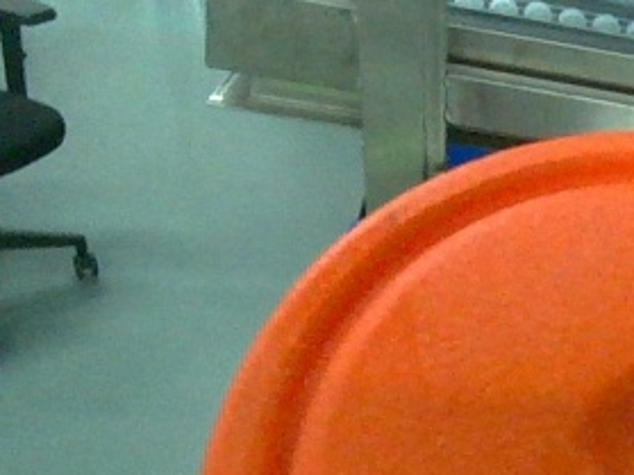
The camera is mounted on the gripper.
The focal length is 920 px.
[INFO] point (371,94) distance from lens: 28.5 in
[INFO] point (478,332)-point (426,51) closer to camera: point (478,332)
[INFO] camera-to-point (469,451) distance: 3.0 in
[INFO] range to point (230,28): 30.3 in
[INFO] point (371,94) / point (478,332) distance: 25.8 in
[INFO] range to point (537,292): 3.1 in
